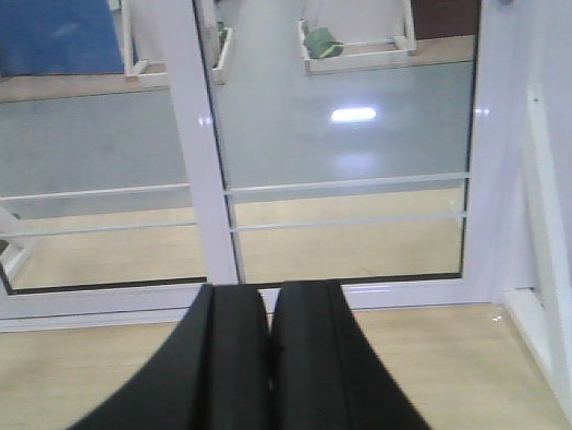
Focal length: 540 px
- Give me the direct distance from the spot at 400,119 to the spot at 476,324. Report lengths in m. A rough figure will do.
= 0.6
- From where this photo was taken, how far away is the spot at 536,423 (m)? A rough figure will do.
= 1.2
- So how far away from us is the spot at 217,281 in this picture (m)? A rough figure will do.
= 1.5
- What's the length of the vector from the spot at 400,355 to the spot at 536,423 (m)? A rough figure will do.
= 0.3
- Please determine how far apart the spot at 551,355 and the spot at 217,281 are. Report lengths in m. A rough figure will do.
= 0.8
- Farther one, the spot at 551,355 or the spot at 476,324?
= spot at 476,324
